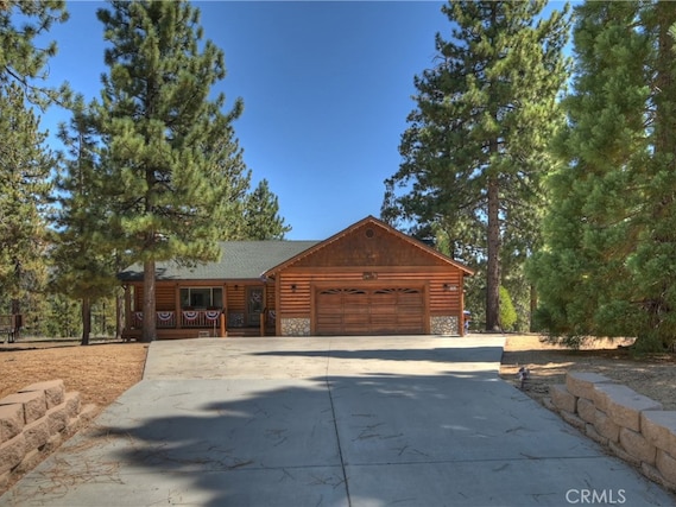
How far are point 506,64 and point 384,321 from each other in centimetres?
1170

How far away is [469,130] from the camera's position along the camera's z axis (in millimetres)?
21793

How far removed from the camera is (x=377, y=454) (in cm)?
499

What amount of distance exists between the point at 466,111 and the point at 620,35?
10.7m

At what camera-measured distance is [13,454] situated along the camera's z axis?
4.37m

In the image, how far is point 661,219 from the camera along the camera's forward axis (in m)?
11.1

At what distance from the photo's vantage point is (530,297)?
1352 inches

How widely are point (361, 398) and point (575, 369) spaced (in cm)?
446

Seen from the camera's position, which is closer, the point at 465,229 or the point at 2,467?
the point at 2,467

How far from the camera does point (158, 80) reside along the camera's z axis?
58.4 feet

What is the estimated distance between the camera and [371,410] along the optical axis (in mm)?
6663

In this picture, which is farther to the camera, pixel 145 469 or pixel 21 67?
pixel 21 67

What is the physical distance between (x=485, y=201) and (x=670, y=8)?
1418 centimetres

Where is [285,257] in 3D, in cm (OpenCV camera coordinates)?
(-244, 17, 2409)

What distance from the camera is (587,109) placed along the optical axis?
475 inches

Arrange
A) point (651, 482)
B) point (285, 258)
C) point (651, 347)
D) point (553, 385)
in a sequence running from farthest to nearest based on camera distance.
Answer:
point (285, 258) → point (651, 347) → point (553, 385) → point (651, 482)

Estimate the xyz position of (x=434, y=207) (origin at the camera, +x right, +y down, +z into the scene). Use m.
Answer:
(4.39, -2.11, 23.50)

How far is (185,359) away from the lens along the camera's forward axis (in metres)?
11.8

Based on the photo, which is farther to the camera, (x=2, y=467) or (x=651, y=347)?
(x=651, y=347)

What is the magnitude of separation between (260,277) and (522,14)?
15910mm

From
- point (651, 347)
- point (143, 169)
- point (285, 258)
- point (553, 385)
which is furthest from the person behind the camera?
point (285, 258)

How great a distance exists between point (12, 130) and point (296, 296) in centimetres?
1041

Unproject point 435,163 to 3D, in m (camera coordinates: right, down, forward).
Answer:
(4.25, -3.93, 22.47)
